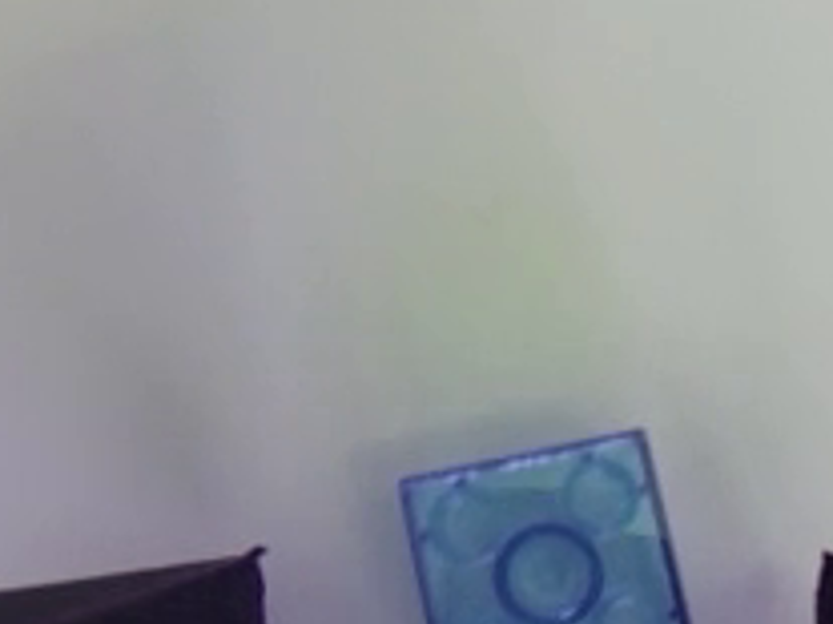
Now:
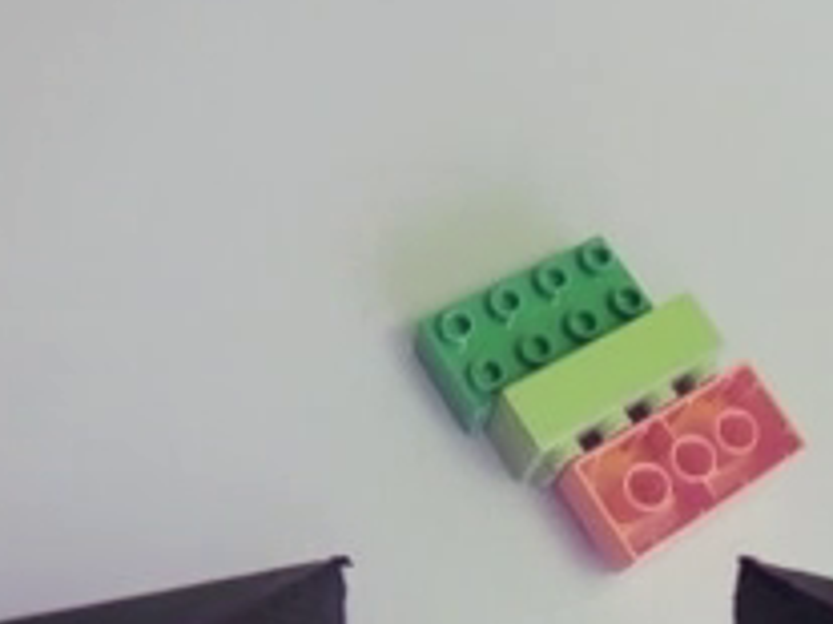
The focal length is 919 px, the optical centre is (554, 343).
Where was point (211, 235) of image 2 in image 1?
out of view
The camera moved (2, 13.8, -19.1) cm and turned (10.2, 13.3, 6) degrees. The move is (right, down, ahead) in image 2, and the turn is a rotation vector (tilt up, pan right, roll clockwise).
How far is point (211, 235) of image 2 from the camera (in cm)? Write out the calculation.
In image 1: out of view, so can't triangulate
Depth ≈ 26.8 cm
